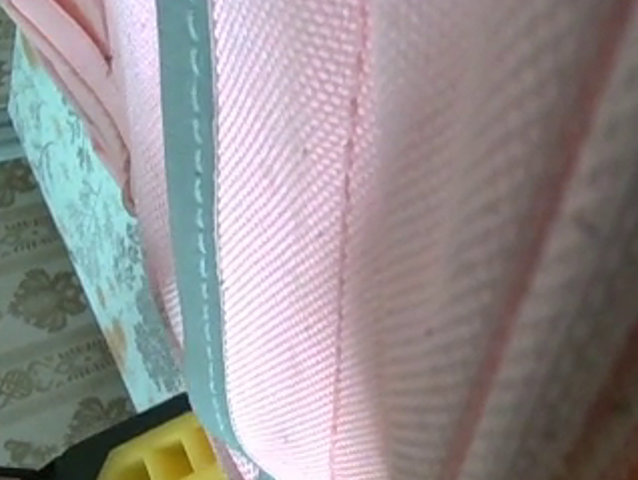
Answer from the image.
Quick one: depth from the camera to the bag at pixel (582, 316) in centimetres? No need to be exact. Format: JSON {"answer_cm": 5}
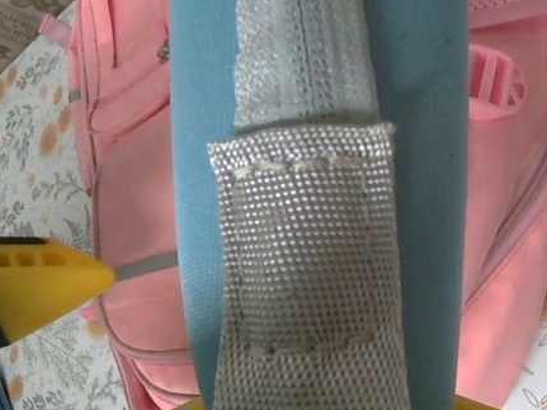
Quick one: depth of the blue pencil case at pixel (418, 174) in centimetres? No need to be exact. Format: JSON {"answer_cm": 6}
